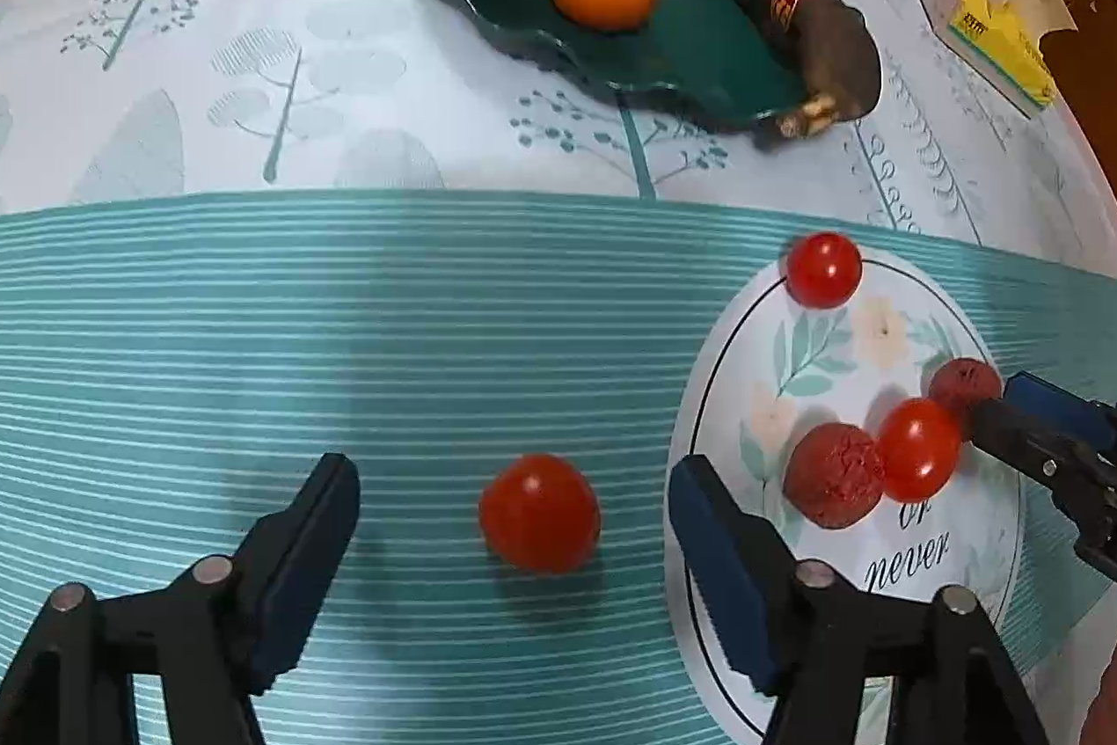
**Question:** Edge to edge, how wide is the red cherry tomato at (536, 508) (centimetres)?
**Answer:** Looks like 2.8 centimetres.

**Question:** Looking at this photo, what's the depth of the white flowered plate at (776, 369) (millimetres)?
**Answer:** Somewhere near 162 millimetres.

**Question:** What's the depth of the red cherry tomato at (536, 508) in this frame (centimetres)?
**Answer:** Roughly 11.7 centimetres.

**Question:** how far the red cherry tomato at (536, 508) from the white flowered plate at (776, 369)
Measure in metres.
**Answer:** roughly 0.097 metres

